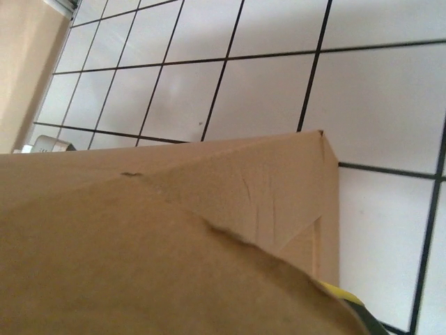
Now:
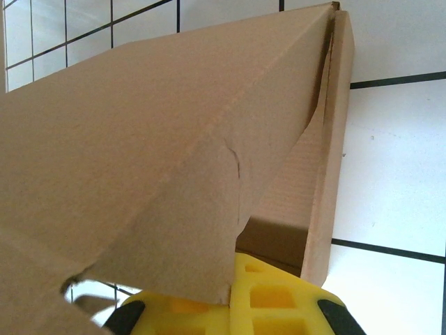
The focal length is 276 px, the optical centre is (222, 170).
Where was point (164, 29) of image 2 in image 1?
[207, 81]
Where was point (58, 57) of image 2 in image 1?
[105, 77]
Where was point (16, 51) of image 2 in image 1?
[68, 63]
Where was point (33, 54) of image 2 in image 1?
[83, 68]
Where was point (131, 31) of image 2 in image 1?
[177, 74]
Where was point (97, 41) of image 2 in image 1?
[144, 74]
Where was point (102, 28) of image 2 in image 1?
[153, 66]
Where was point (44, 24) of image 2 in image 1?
[102, 48]
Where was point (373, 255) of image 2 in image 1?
hidden
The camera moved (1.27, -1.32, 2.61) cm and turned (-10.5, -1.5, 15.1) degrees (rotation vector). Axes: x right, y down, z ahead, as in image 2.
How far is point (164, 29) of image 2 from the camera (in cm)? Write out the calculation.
Same point in image 1: (207, 81)
Lens distortion: small
With the camera's turn undone = (207, 81) rotated by (10.5, 1.5, -15.1) degrees = (182, 29)
Parallax in x = 182 − 164 = 18 px
Pixels from centre = 182 − 222 = -40 px
Depth = (focal length × move right − pixels from centre × move ahead) / parallax = (276 × 1.27 − (-40) × 2.61) / 18 = (350.52 − (-104.4)) / 18 = 454.92 / 18 = 25.3 cm
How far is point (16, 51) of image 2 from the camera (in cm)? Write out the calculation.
Same point in image 1: (68, 63)
Lens distortion: small
With the camera's turn undone = (68, 63) rotated by (10.5, 1.5, -15.1) degrees = (35, 50)
Parallax in x = 35 − 16 = 19 px
Pixels from centre = 35 − 222 = -187 px
Depth = (focal length × move right − pixels from centre × move ahead) / parallax = (276 × 1.27 − (-187) × 2.61) / 19 = (350.52 − (-488.07)) / 19 = 838.59 / 19 = 44.1 cm
